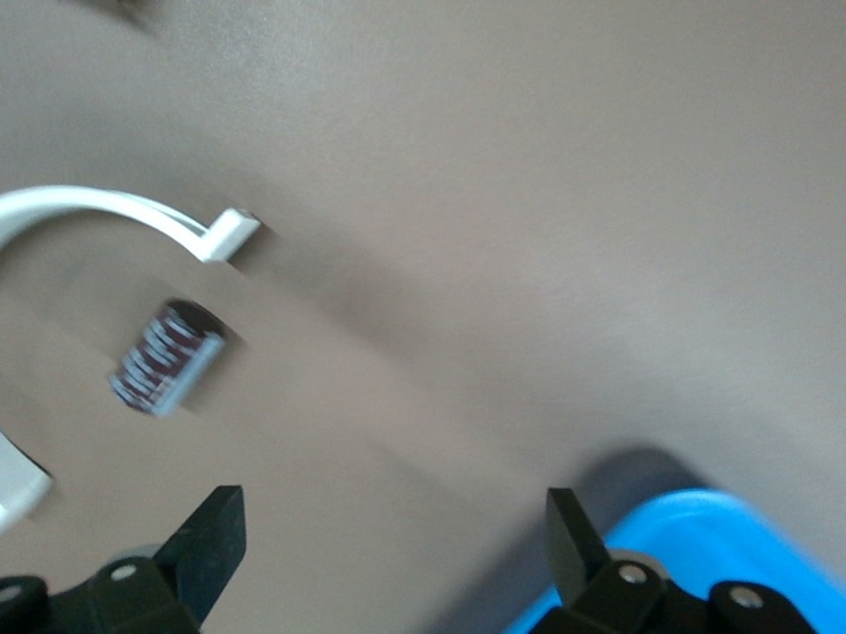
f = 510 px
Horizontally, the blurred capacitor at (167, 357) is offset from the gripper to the left.
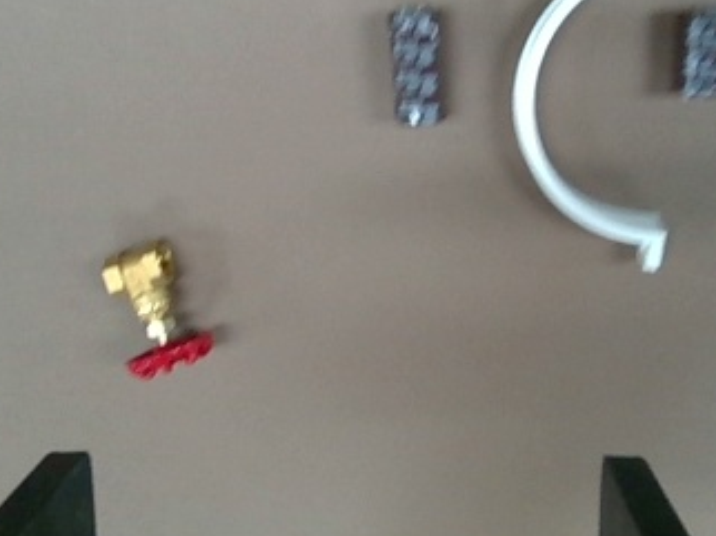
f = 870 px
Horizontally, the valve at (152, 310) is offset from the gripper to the left.
